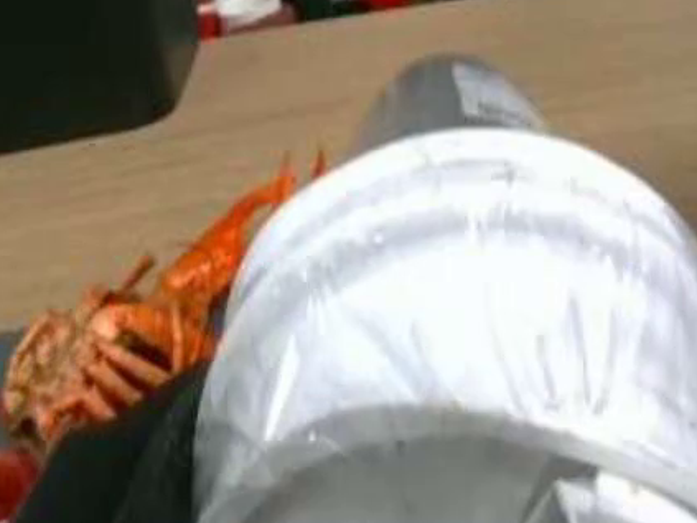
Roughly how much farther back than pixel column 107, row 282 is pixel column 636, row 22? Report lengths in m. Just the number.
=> 0.104
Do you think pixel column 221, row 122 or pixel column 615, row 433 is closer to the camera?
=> pixel column 615, row 433
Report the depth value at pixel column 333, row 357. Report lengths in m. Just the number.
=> 0.090
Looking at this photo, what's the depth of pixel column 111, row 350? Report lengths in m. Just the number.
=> 0.208
